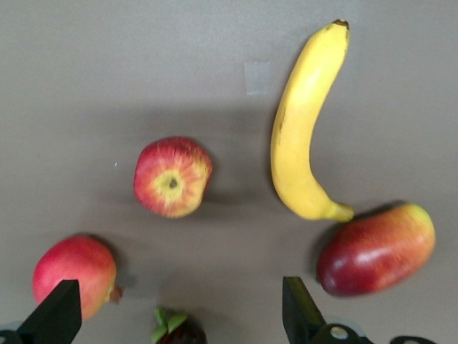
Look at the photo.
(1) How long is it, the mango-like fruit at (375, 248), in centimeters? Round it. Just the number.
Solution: 11
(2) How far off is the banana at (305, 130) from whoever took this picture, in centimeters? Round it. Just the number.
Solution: 30
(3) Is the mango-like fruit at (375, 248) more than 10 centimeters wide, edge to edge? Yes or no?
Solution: no
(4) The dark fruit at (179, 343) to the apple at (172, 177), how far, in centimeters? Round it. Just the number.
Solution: 18
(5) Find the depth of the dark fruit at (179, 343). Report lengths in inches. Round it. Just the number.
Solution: 14
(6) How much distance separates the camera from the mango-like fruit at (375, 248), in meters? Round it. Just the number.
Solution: 0.31
